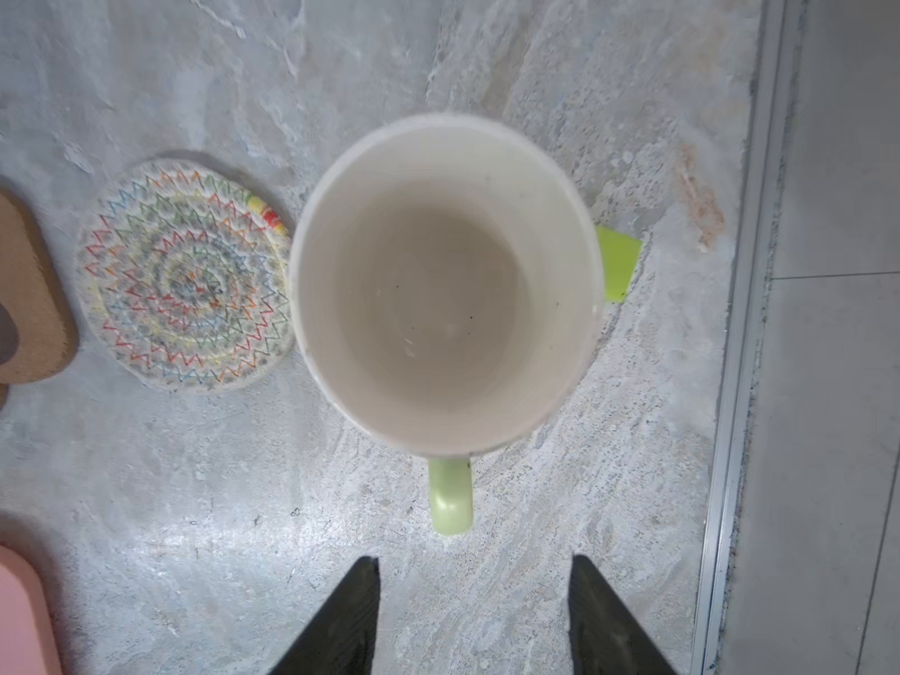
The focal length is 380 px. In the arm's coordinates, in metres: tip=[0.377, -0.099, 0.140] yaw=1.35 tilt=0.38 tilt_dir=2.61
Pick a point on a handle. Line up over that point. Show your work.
Handle: at (448, 472)
Spot straight below the gripper: (459, 513)
Offset right in the picture ≈ -0.004 m
Offset up in the picture ≈ 0.014 m
Picture right, in the arm's axes = (cos(yaw), sin(yaw)) = (cos(1.35), sin(1.35)) = (0.219, 0.976)
Picture up, in the arm's axes = (-sin(yaw), cos(yaw)) = (-0.976, 0.219)
Move = offset right · picture right + offset up · picture up = -0.004 · (0.219, 0.976) + 0.014 · (-0.976, 0.219) = (-0.015, -0.001) m
Goal = tip + move = (0.377, -0.099) + (-0.015, -0.001) = (0.362, -0.100) m
Distance to move = √((-0.015)² + (-0.001)²) = 0.015 m
Lined up before moving (within 0.02 m)? 0.015 < 0.02, so yes
